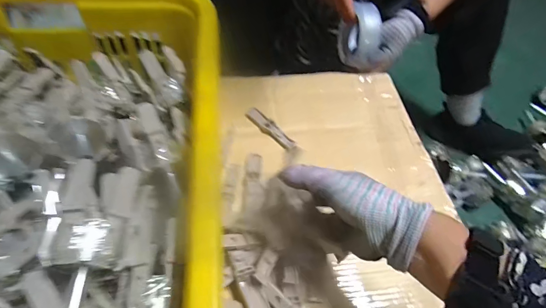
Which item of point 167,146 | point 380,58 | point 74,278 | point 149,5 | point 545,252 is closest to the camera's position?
point 74,278

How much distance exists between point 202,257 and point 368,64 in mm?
481

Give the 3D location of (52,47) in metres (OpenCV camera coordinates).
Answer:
(-0.449, -0.216, 0.662)

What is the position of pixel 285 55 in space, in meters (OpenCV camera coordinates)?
(0.029, -0.238, 0.784)

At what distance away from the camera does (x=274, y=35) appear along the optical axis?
2.417ft

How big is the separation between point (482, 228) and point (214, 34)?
70.6 centimetres

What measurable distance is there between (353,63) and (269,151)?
0.851 feet

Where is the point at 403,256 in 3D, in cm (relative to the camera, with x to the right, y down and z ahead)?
(10.5, 8.2, 26.3)

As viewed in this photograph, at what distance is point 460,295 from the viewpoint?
0.237 m

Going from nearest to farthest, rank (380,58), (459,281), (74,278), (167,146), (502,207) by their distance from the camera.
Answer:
(459,281) → (74,278) → (167,146) → (380,58) → (502,207)

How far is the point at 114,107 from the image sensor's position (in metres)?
0.489

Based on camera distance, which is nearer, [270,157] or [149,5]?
[270,157]

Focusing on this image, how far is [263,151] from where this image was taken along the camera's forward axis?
1.590ft

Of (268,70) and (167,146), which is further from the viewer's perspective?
(268,70)

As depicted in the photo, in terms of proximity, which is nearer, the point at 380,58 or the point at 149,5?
the point at 149,5

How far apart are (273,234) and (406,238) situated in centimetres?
14.3

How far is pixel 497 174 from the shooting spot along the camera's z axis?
0.796m

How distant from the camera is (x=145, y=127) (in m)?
0.419

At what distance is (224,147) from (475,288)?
35.0 cm

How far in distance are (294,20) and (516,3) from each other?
2281mm

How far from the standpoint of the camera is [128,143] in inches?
16.33

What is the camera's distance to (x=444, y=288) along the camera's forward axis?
24.5 cm

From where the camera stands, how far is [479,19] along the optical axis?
707 mm
